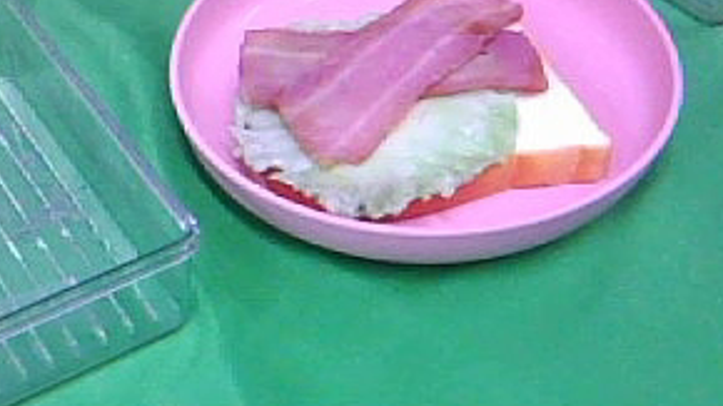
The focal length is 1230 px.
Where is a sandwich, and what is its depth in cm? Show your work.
Position in the image: (415, 113)
Edge pixels: (236, 137), (556, 74)
Apparent size = √((556 − 236)² + (137 − 74)²) = 326 px
Actual size ≈ 13.9 cm
Depth = focal length × actual size / apparent size = 1230 × 13.9 / 326 = 52.4 cm
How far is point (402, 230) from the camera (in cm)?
45.4
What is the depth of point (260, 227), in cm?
49.4
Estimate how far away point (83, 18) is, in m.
0.589
